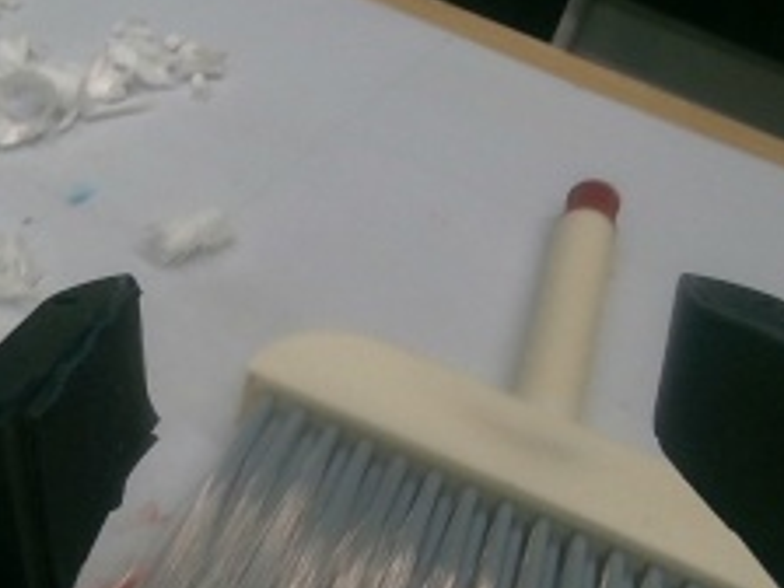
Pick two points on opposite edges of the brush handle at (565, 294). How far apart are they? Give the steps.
Physical span ≈ 2.2 cm
Opposite edges: (540, 289), (599, 302)
Span in the image = √((599 − 540)² + (302 − 289)²) = 60 px
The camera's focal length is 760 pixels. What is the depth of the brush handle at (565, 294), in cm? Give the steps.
Depth = focal length × physical span / span in the image = 760 × 2.2 / 60 = 27.9 cm
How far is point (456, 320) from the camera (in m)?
0.27
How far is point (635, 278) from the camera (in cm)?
31.4
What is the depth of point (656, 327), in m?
0.29
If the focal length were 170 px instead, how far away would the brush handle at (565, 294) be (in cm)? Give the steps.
Depth = focal length × physical span / span in the image = 170 × 2.2 / 60 = 6.2 cm
